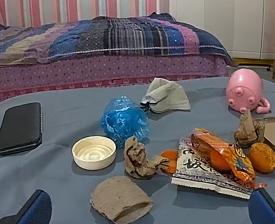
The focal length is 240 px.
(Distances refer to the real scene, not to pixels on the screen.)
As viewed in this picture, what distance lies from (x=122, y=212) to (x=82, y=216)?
4.5cm

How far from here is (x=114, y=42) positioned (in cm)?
128.1

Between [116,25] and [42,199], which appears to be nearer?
[42,199]

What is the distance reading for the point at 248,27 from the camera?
2.591m

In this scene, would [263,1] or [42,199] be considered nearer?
[42,199]

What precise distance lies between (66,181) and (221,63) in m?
1.212

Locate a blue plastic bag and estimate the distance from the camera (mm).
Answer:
[124, 120], 354 mm

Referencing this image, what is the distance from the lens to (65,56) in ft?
4.076

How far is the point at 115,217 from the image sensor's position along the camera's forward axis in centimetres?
21.4

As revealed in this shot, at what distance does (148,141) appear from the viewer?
0.371 meters

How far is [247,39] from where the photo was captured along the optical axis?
8.691 feet

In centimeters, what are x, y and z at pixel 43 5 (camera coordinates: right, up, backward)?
(-126.8, 143.4, -286.1)

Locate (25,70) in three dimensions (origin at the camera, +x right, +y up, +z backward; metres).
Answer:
(-0.627, 0.238, -1.242)

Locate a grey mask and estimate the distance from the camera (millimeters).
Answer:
(168, 96), 464 millimeters

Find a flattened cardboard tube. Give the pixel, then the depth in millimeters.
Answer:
[121,200], 228 millimeters

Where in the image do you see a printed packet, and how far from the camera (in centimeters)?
[204,175], 25.7 centimeters

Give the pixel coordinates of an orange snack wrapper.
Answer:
(223, 159)

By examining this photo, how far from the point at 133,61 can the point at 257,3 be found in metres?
2.152

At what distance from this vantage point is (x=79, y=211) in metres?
0.244

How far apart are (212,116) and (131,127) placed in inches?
6.67

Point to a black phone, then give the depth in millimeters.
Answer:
(20, 129), 387 millimeters

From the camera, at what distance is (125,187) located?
0.812 ft
